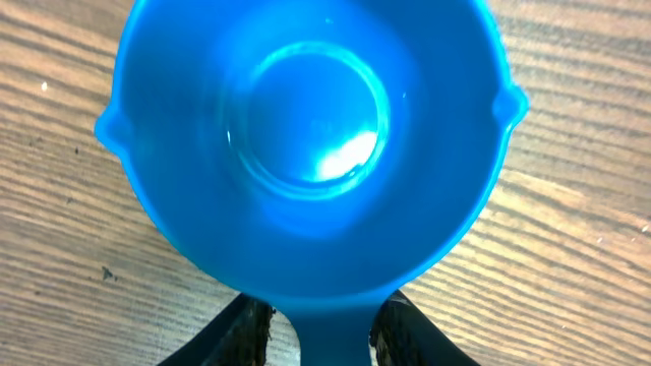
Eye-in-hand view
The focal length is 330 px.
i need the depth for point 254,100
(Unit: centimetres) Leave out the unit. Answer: 10.6
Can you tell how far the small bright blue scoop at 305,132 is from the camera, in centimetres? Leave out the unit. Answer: 10.8
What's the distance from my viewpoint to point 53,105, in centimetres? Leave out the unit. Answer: 11.3
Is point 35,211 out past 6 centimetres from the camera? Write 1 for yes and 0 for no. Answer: 1
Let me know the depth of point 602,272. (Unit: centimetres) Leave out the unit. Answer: 13.5
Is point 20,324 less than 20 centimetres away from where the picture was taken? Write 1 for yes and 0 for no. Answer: 1
